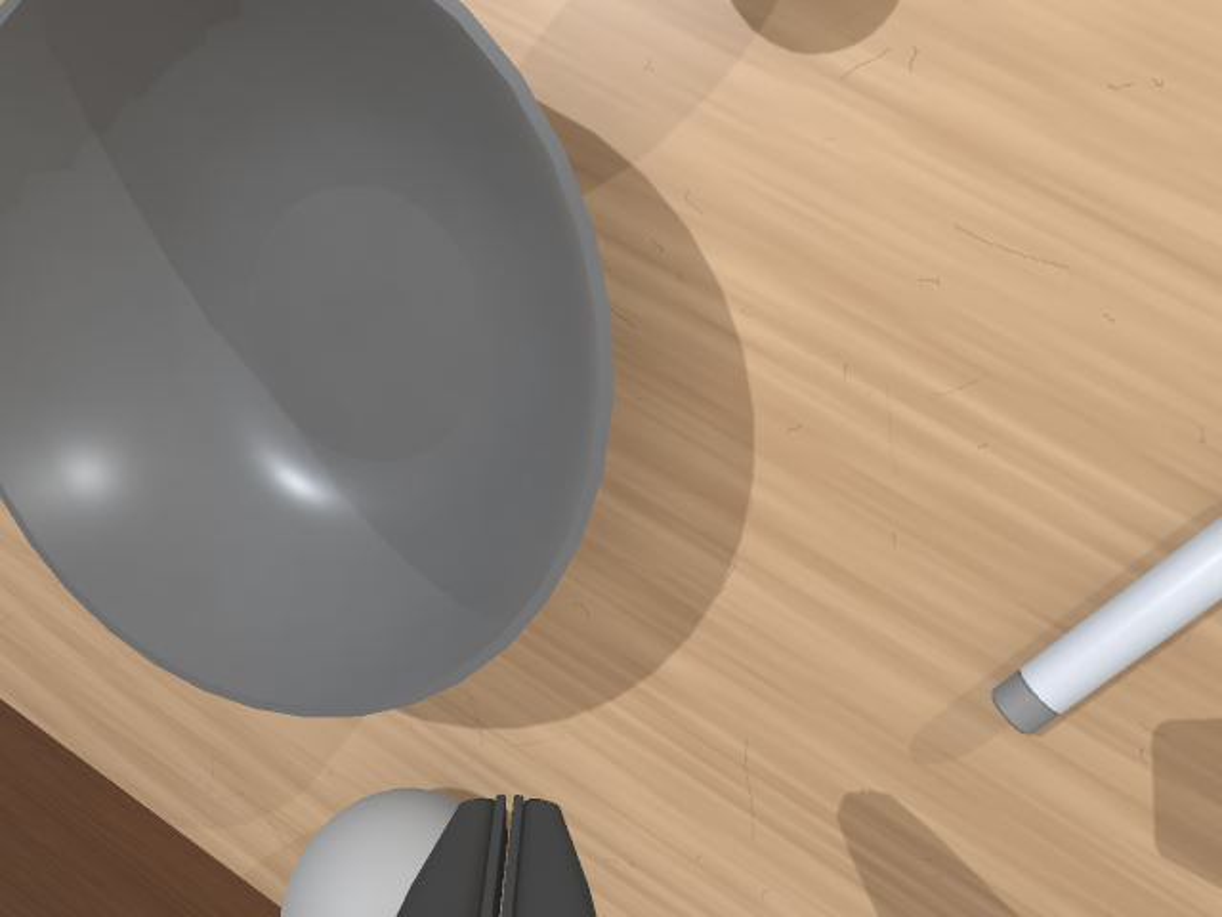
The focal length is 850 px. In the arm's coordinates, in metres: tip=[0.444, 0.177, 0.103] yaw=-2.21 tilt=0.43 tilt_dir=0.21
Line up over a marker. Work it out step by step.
Marker: at (1116, 635)
Where the gripper would land: (700, 530)
Offset right in the image ≈ 0.099 m
Offset up in the image ≈ -0.007 m
Image right, in the arm's axes = (cos(yaw), sin(yaw)) = (cos(-2.21), sin(-2.21)) = (-0.597, -0.803)
Image up, in the arm's axes = (-sin(yaw), cos(yaw)) = (0.803, -0.597)
Move = offset right × image right + offset up × image up = 0.099 × (-0.597, -0.803) + (-0.007) × (0.803, -0.597) = (-0.065, -0.075) m
Goal = tip + move = (0.444, 0.177) + (-0.065, -0.075) = (0.379, 0.102) m
Length of the move = √((-0.065)² + (-0.075)²) = 0.099 m
Lined up already (within 0.02 m)? 0.099 ≥ 0.02, so no
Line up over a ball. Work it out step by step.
Ball: at (369, 854)
Where the gripper would land: (700, 530)
Offset right in the image ≈ -0.078 m
Offset up in the image ≈ -0.089 m
Image right, in the arm's axes = (cos(yaw), sin(yaw)) = (cos(-2.21), sin(-2.21)) = (-0.597, -0.803)
Image up, in the arm's axes = (-sin(yaw), cos(yaw)) = (0.803, -0.597)
Move = offset right × image right + offset up × image up = -0.078 × (-0.597, -0.803) + (-0.089) × (0.803, -0.597) = (-0.025, 0.116) m
Goal = tip + move = (0.444, 0.177) + (-0.025, 0.116) = (0.419, 0.293) m
Length of the move = √((-0.025)² + 0.116²) = 0.119 m
Lined up already (within 0.02 m)? 0.119 ≥ 0.02, so no
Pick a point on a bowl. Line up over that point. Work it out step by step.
Bowl: at (294, 339)
Where the gripper would land: (700, 530)
Offset right in the image ≈ -0.124 m
Offset up in the image ≈ 0.045 m
Image right, in the arm's axes = (cos(yaw), sin(yaw)) = (cos(-2.21), sin(-2.21)) = (-0.597, -0.803)
Image up, in the arm's axes = (-sin(yaw), cos(yaw)) = (0.803, -0.597)
Move = offset right × image right + offset up × image up = -0.124 × (-0.597, -0.803) + 0.045 × (0.803, -0.597) = (0.110, 0.073) m
Goal = tip + move = (0.444, 0.177) + (0.110, 0.073) = (0.554, 0.250) m
Length of the move = √(0.110² + 0.073²) = 0.132 m
Lined up already (within 0.02 m)? 0.132 ≥ 0.02, so no
